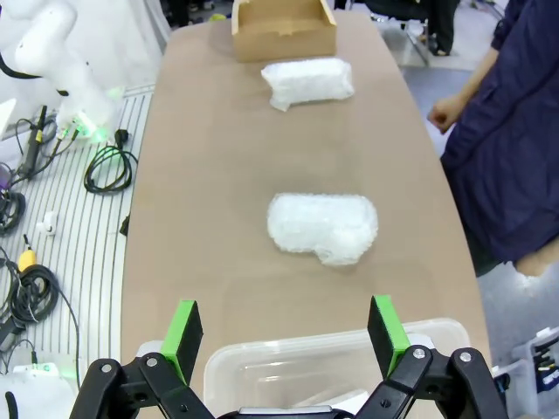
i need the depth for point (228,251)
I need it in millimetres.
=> Roughly 510 millimetres.
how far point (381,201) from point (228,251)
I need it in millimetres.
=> Roughly 273 millimetres.
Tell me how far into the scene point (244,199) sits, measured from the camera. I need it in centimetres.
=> Roughly 55 centimetres.
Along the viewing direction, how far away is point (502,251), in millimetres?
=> Roughly 553 millimetres.
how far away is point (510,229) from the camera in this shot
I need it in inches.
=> Roughly 20 inches.
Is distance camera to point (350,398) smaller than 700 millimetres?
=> Yes.
